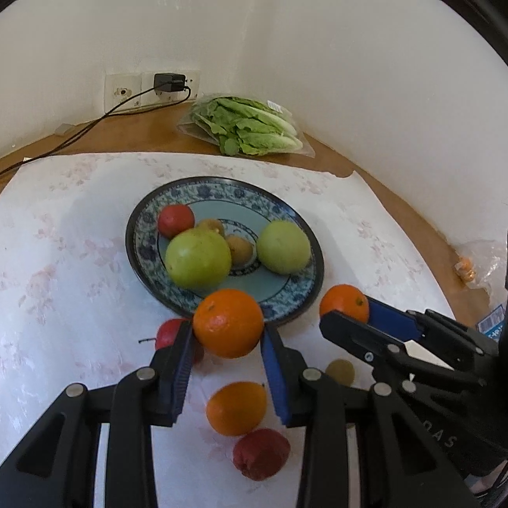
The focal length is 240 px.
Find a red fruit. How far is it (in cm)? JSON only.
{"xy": [176, 219], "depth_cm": 18.3}
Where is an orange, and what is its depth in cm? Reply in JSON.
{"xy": [228, 321], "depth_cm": 10.4}
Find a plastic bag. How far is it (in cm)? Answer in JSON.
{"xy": [245, 126], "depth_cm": 33.7}
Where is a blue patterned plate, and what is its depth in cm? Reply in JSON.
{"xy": [243, 207], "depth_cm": 25.3}
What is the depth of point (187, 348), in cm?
9.9
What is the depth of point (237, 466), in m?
0.097
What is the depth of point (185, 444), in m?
0.114
